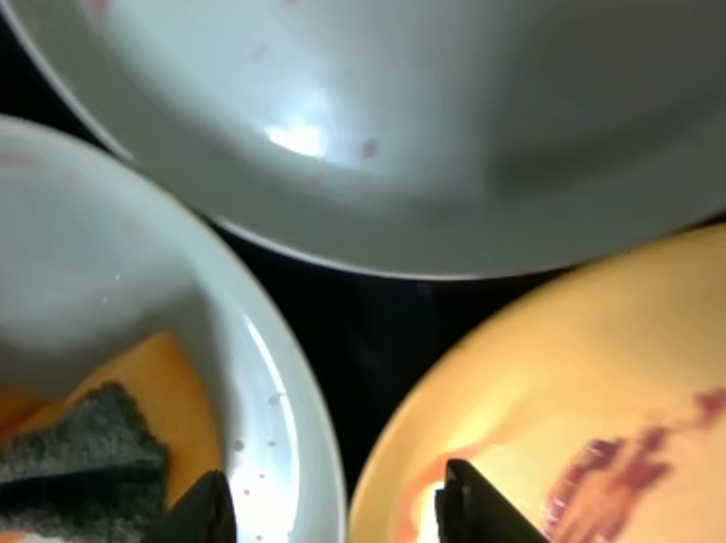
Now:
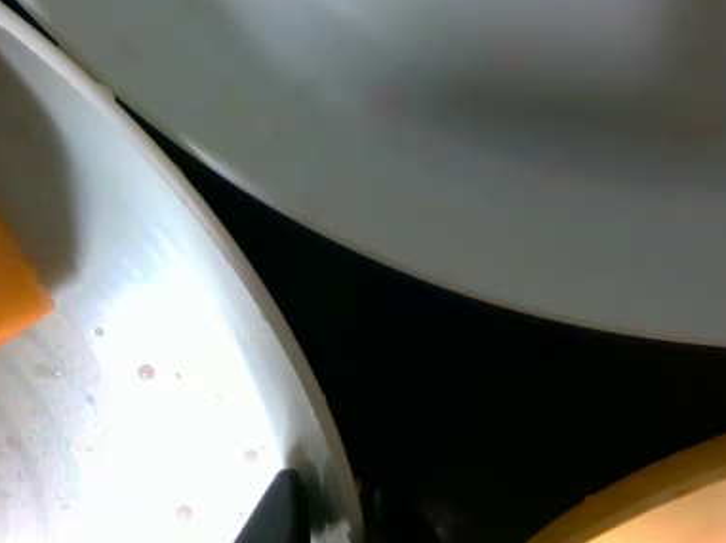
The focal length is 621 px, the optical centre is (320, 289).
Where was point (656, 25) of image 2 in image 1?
[439, 123]
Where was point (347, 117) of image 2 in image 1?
[291, 192]
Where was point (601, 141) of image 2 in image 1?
[426, 184]
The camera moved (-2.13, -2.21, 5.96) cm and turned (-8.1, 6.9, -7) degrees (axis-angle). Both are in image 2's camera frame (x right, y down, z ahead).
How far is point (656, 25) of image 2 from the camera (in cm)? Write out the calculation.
Match in image 1: (439, 123)
Lens distortion: small
Without the rotation = (439, 123) rotated by (8.1, -6.9, 7) degrees = (392, 41)
Parallax in x = 392 - 656 = -264 px
Pixels from centre = 392 - 320 = 72 px
Depth = (focal length × move right - pixels from centre × move ahead) / parallax = (621 × (-2.13) - 72 × 5.96) / (-264) = (-1322.73 - 429.12) / (-264) = -1751.85 / (-264) = 6.6 cm
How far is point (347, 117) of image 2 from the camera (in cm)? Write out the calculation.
Match in image 1: (291, 192)
Lens distortion: small
Without the rotation = (291, 192) rotated by (8.1, -6.9, 7) degrees = (231, 90)
Parallax in x = 231 - 347 = -116 px
Pixels from centre = 231 - 320 = -89 px
Depth = (focal length × move right - pixels from centre × move ahead) / parallax = (621 × (-2.13) - (-89) × 5.96) / (-116) = (-1322.73 - (-530.44)) / (-116) = -792.29 / (-116) = 6.8 cm
